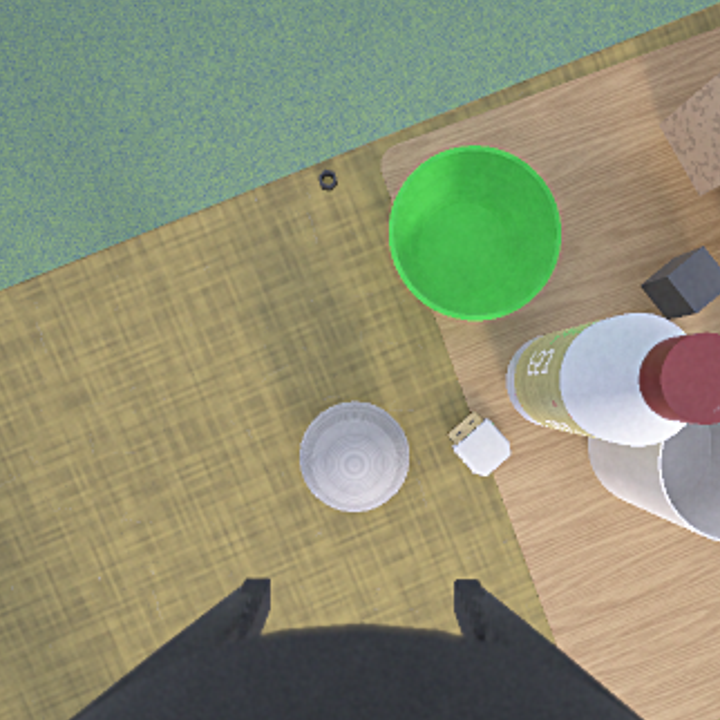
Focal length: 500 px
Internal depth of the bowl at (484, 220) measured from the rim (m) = 0.03 metres
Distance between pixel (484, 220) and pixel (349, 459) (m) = 0.16 metres
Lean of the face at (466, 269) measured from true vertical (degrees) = 90 degrees
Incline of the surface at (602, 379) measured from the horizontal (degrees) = 62 degrees
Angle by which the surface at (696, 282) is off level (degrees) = 0 degrees
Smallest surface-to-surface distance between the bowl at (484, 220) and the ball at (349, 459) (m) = 0.06 metres
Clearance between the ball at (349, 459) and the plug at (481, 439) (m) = 0.03 metres
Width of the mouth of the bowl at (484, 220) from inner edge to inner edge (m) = 0.08 metres
